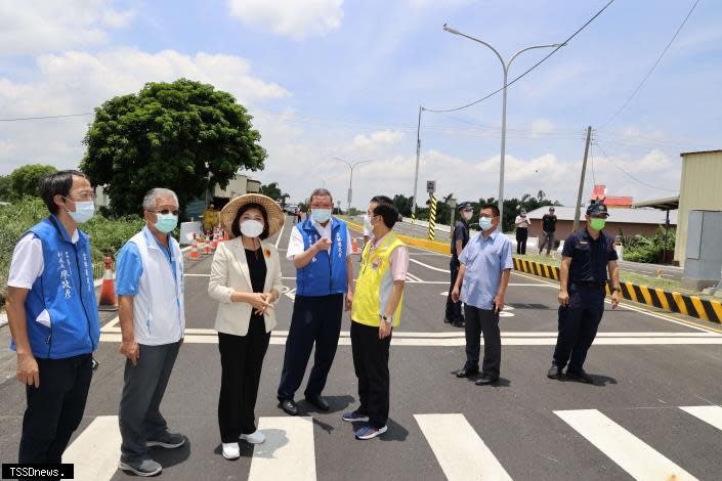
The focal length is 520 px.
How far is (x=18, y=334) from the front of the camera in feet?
8.81

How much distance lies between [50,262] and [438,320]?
6562mm

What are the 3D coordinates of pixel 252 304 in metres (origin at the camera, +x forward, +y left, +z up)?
(3.50, 0.73, -0.43)

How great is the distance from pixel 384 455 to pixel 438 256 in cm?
1916

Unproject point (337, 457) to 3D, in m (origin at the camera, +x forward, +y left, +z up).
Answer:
(3.68, 0.17, -1.54)

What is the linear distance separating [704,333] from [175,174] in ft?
82.4

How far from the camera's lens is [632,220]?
158 ft

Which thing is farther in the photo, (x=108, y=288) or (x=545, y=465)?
(x=108, y=288)

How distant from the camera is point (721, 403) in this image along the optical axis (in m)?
5.04

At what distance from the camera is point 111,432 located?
3943 mm

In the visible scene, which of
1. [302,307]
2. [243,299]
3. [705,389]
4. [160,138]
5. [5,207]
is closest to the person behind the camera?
[243,299]

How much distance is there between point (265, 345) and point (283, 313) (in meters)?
4.91

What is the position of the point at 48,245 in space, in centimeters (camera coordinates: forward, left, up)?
(279, 168, -2)

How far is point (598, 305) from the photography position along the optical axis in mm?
5559

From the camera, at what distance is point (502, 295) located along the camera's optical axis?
5.32m

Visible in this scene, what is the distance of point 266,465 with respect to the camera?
11.6 ft

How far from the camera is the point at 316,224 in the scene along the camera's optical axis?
442cm

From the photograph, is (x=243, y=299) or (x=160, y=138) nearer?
(x=243, y=299)

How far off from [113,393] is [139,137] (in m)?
25.7

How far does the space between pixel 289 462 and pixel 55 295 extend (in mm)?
1861

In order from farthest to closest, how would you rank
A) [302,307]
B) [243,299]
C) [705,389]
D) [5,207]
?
[5,207] > [705,389] > [302,307] > [243,299]

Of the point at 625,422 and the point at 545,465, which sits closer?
the point at 545,465

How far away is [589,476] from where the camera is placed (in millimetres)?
3529
